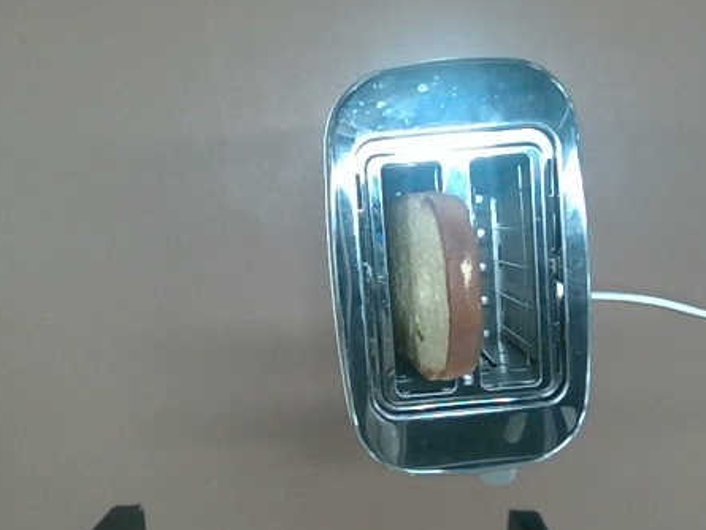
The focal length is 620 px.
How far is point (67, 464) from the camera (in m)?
0.56
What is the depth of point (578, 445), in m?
0.57
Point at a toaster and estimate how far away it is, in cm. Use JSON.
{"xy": [471, 435], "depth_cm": 37.5}
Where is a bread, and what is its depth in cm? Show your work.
Position in the image: (433, 283)
Edges: (429, 192), (442, 380)
Span in pixels = sqrt((442 - 429)^2 + (380 - 192)^2) = 188 px
True span: about 10.2 cm
Depth = focal length * true span / span in pixels = 620 * 10.2 / 188 = 33.6 cm
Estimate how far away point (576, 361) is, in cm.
37.0
